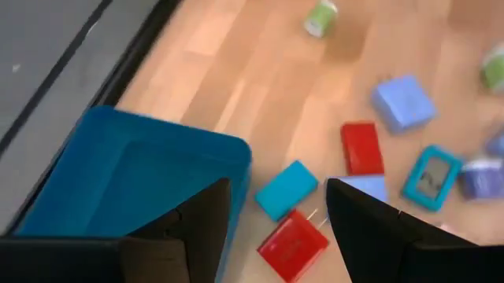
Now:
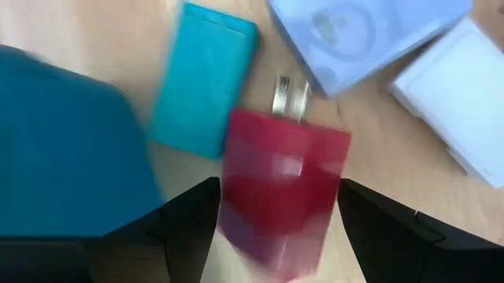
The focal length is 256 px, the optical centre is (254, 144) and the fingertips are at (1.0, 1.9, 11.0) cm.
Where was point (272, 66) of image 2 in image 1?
[316, 200]
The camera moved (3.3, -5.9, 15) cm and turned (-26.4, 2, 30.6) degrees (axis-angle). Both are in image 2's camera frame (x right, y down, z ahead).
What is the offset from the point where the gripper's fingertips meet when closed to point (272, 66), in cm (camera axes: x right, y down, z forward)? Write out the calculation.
Match in image 1: (316, 200)
Lens distortion: small, but the shift is too small to rely on once the turn is undone
Estimated depth: about 12.0 cm
Right of the camera = (x - centre x) * depth / focal length = (272 - 254) * 12.0 / 256 = 0.8 cm
Down from the camera = (y - centre y) * depth / focal length = (66 - 144) * 12.0 / 256 = -3.7 cm
Offset = (right, down, depth) - fingertips = (0.8, -3.7, 12.0) - (1.0, 1.9, 11.0) = (-0.2, -5.6, 1.0) cm
Is that point where the fingertips would close? no
